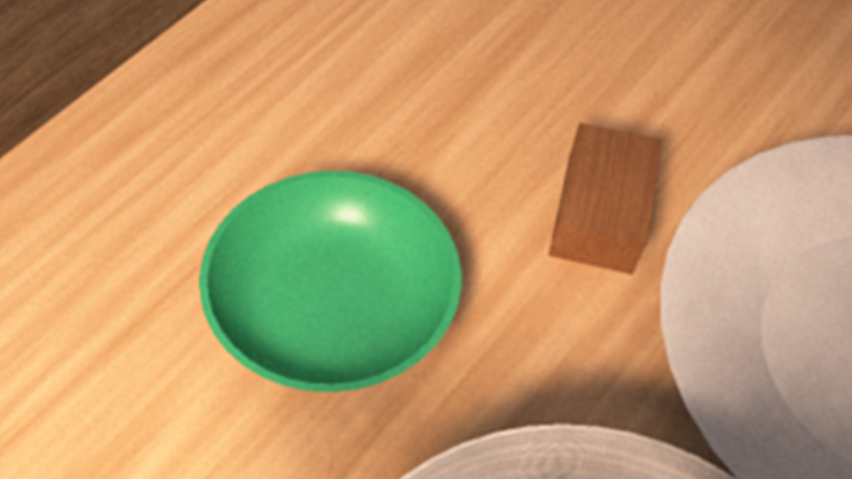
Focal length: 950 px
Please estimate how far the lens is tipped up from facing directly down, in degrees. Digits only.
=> 35
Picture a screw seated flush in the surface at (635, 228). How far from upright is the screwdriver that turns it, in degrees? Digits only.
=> 0
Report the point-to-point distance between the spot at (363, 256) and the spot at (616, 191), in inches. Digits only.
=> 3.8
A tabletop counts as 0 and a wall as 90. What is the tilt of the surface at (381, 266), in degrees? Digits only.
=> 4
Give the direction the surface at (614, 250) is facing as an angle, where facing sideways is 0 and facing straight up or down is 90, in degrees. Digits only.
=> 0
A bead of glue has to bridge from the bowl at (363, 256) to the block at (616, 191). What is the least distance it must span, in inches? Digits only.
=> 1.5
